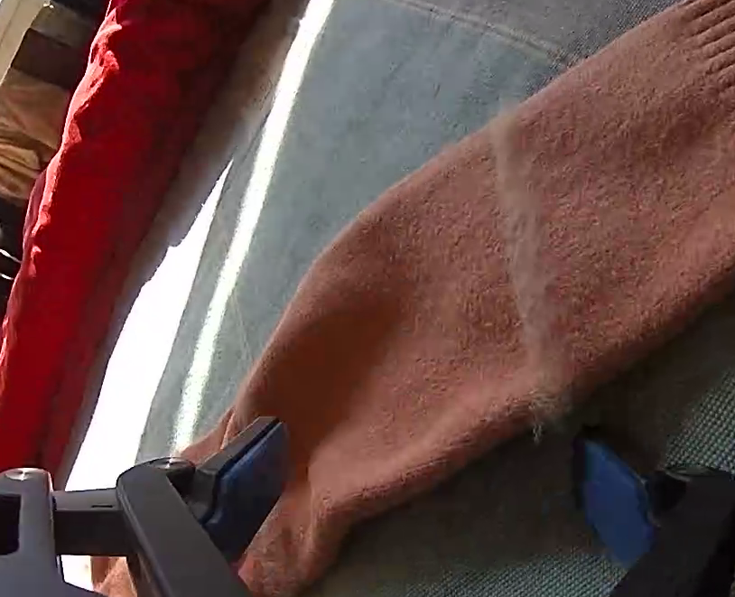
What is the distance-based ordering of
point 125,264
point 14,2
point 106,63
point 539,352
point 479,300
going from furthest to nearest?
point 14,2
point 125,264
point 106,63
point 479,300
point 539,352

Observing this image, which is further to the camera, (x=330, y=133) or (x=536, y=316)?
(x=330, y=133)

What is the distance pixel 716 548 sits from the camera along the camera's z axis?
67 millimetres

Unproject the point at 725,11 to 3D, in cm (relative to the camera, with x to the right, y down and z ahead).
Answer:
(8.7, -7.1, 13.8)

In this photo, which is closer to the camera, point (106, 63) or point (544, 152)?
point (544, 152)

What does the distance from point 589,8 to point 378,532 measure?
7.01 inches

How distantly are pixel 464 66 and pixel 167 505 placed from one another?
216mm

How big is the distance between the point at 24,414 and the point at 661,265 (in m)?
0.814

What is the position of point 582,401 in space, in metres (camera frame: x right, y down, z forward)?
(0.046, 0.023, 0.140)

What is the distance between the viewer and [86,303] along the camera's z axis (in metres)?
0.705

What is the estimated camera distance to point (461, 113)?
0.787 ft

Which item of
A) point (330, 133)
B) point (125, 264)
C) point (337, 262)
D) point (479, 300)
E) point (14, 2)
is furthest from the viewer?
point (14, 2)

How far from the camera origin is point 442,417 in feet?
0.540

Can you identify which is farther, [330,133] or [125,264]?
[125,264]

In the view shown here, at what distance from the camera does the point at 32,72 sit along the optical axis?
155.0 centimetres

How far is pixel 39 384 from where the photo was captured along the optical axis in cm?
74.3

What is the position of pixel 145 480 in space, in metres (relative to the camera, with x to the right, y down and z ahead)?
(-0.033, 0.027, 0.095)

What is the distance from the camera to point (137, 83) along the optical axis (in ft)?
2.029

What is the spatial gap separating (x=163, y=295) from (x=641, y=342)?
1.395 feet

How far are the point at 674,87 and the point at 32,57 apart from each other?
179.6cm

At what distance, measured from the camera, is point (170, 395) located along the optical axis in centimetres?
39.4

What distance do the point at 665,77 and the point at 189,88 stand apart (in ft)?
1.871

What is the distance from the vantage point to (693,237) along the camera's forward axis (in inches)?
4.97
